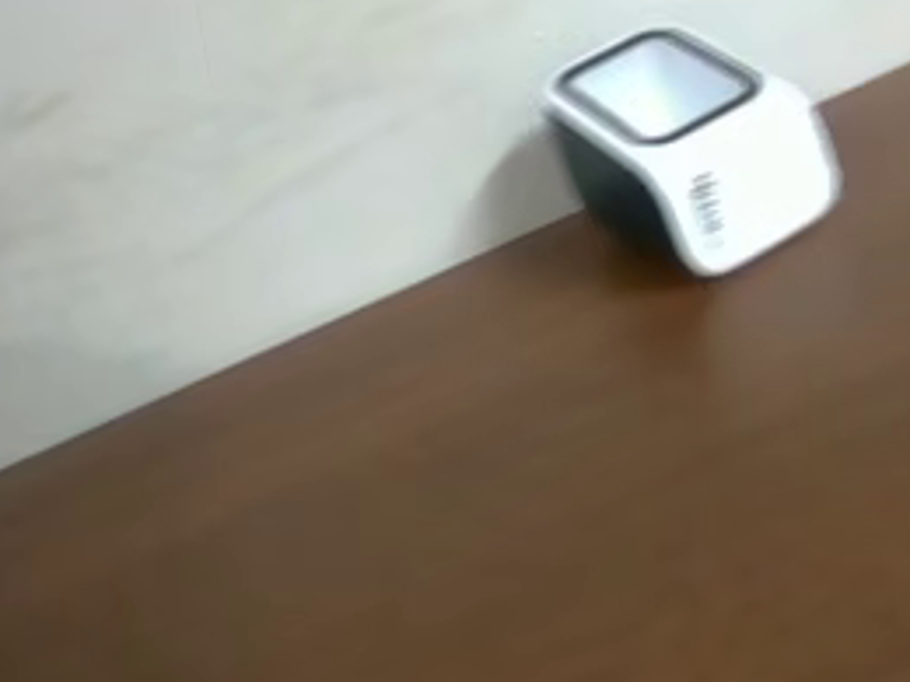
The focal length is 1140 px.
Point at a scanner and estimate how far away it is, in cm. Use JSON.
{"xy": [687, 141], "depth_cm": 52.1}
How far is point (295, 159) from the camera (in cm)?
61.4
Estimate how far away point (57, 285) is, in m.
0.610
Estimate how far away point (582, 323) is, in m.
0.548
